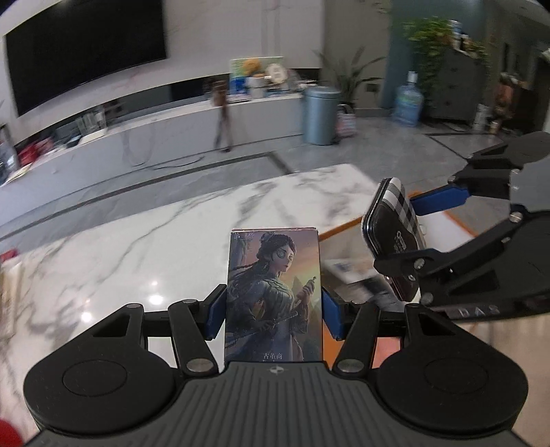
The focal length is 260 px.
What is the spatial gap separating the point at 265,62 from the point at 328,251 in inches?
68.78

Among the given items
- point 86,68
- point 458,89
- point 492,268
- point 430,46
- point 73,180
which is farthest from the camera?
point 458,89

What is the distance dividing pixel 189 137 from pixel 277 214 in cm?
128.2

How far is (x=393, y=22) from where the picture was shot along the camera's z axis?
159.2cm

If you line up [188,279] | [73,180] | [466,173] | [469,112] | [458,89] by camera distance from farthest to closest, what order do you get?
[469,112] > [458,89] > [73,180] > [188,279] > [466,173]

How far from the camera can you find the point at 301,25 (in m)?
1.473

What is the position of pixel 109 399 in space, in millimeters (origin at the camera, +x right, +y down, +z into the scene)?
(-38, 39, 39)

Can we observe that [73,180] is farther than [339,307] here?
Yes

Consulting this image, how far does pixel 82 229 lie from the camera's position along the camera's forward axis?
111.5cm

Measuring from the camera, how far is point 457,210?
3.862 feet

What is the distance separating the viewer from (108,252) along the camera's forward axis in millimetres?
444

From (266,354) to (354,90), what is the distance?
84.84 inches

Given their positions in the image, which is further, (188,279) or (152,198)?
(152,198)

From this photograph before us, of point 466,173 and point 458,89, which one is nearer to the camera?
point 466,173

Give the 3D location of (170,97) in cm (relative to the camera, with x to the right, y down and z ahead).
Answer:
(-74.8, -93.5, 154.3)

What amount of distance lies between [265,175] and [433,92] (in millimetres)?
2040

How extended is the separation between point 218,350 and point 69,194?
175.2 centimetres

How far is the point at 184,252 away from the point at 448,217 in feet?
1.518

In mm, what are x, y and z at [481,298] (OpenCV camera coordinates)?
(84, 28, 77)

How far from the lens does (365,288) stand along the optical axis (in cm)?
33.5

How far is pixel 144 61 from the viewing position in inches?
47.61

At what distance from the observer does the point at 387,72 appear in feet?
6.442

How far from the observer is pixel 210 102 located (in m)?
1.572
